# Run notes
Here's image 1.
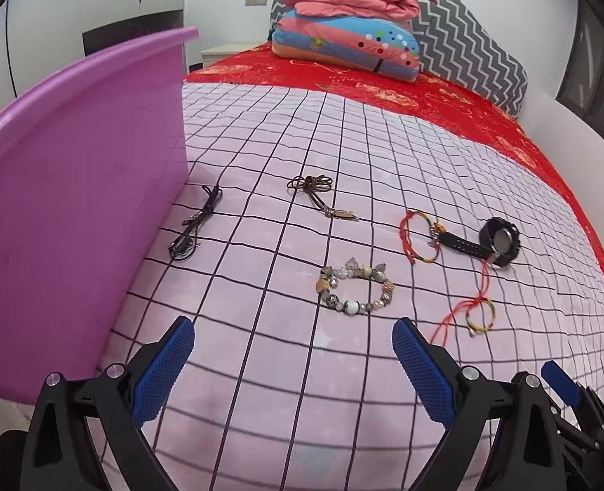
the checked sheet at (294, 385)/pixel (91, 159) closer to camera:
pixel (91, 159)
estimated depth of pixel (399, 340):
102 millimetres
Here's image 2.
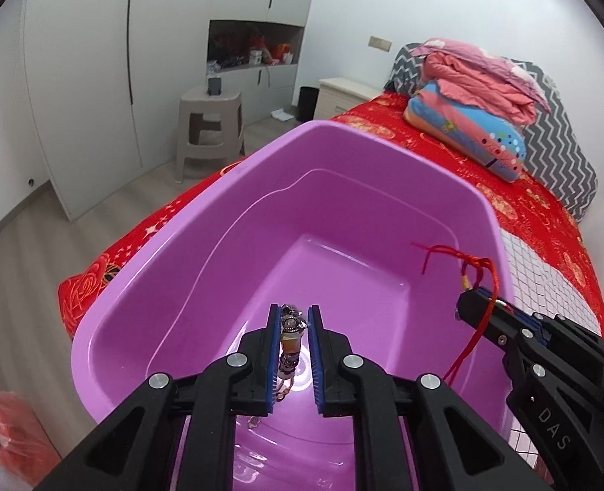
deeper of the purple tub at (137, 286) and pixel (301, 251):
pixel (301, 251)
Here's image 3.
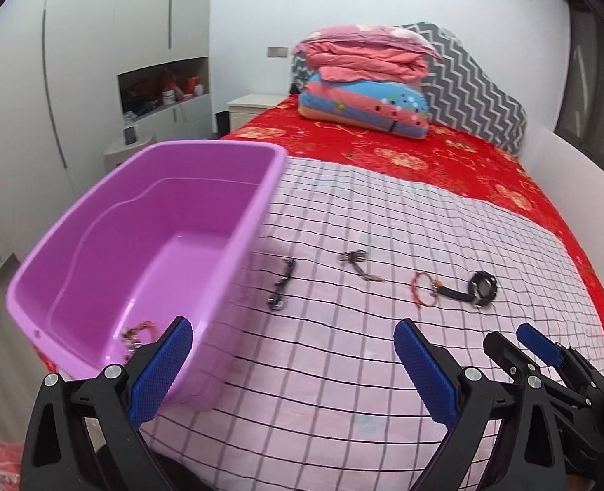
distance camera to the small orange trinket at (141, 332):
304 millimetres
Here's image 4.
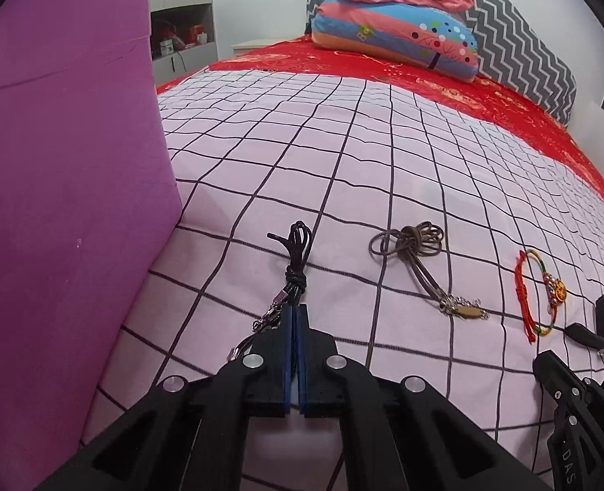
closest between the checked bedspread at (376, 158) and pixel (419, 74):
the checked bedspread at (376, 158)
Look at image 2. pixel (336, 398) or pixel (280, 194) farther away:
pixel (280, 194)
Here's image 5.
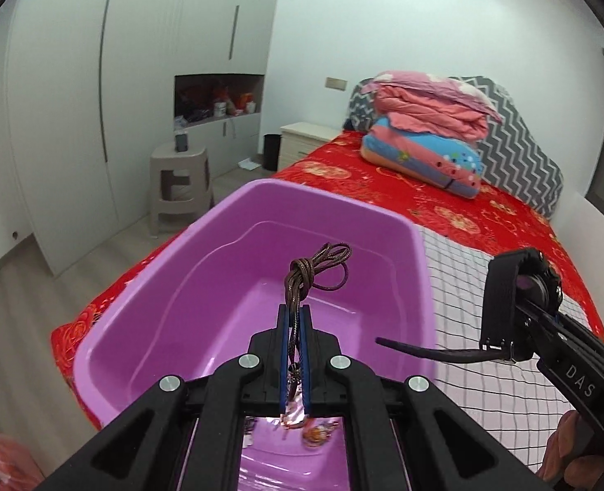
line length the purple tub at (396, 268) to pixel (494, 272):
223 millimetres
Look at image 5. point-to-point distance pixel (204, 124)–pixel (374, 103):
1186 millimetres
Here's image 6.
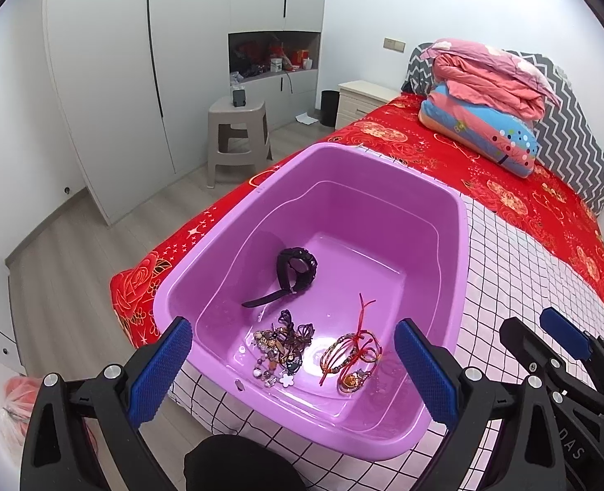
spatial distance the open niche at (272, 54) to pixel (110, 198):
1695 millimetres
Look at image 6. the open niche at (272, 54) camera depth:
1694 millimetres
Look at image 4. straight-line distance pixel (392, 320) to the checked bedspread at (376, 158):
151 millimetres
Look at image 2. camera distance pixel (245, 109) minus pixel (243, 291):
1409 millimetres
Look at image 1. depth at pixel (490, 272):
262 millimetres
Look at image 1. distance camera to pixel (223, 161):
314 millimetres
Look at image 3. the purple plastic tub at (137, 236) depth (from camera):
355 millimetres
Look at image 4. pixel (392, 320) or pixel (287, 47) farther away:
pixel (287, 47)
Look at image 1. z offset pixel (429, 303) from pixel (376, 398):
61 millimetres
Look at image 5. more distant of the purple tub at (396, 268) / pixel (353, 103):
pixel (353, 103)
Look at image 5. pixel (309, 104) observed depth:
1943 millimetres
